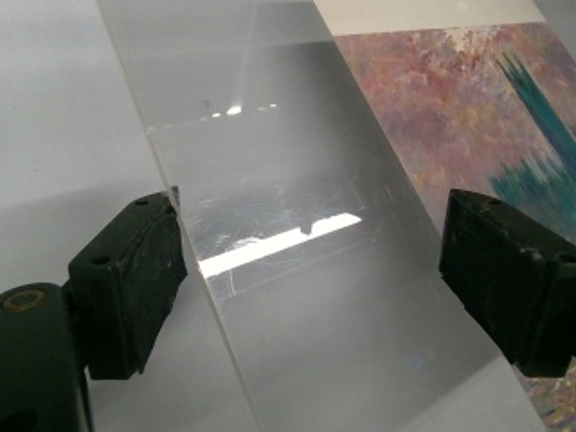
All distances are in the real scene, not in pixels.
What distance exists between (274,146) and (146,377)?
8.4 cm

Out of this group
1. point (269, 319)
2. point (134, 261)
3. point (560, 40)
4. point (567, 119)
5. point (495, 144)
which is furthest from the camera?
point (560, 40)

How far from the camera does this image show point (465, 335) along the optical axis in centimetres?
16.4

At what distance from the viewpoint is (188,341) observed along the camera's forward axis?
119 mm

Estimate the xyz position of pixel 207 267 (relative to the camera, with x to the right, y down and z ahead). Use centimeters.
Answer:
(-2.3, 1.5, 11.4)

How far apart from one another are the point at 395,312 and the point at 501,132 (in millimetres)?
77

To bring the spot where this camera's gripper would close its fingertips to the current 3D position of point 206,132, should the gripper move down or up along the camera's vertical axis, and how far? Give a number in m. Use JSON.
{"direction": "up", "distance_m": 0.035}

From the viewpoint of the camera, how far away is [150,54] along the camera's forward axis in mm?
132

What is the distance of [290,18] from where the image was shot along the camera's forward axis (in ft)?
0.521

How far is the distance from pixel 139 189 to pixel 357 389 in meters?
0.097

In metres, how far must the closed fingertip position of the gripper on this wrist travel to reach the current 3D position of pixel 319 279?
0.023

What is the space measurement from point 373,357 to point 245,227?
0.065 metres

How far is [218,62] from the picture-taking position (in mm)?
142

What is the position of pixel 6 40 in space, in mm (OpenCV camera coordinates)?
(-83, -52, 113)

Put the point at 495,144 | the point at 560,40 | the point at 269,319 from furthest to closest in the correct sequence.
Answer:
the point at 560,40 → the point at 495,144 → the point at 269,319

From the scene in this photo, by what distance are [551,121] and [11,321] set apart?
0.187 m

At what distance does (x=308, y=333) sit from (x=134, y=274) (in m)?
0.069

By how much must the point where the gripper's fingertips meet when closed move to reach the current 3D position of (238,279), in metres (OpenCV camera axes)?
(-0.024, 0.012, 0.004)

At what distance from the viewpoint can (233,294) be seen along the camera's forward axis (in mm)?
116

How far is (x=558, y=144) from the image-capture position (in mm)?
153

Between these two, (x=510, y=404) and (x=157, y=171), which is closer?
(x=157, y=171)

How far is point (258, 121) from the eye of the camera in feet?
0.455

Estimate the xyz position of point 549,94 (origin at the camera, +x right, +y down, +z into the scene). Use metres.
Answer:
(0.111, -0.051, 0.164)

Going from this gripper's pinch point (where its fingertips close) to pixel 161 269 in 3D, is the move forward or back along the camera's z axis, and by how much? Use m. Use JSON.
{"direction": "back", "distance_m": 0.028}

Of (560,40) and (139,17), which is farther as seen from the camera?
(560,40)

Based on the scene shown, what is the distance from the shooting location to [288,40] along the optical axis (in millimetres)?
156
